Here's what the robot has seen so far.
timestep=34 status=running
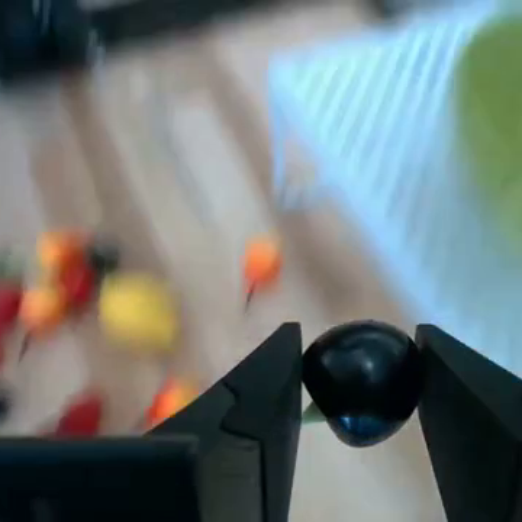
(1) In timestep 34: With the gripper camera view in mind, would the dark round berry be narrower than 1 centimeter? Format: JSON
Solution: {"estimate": false}
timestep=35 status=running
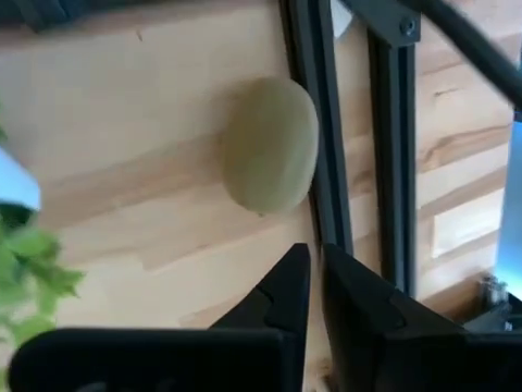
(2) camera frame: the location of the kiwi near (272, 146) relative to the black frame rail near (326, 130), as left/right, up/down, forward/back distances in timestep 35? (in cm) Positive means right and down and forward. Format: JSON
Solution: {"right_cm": -3.3, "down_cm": 1.5, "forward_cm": -3.2}
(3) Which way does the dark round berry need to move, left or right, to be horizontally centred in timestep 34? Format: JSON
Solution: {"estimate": "left"}
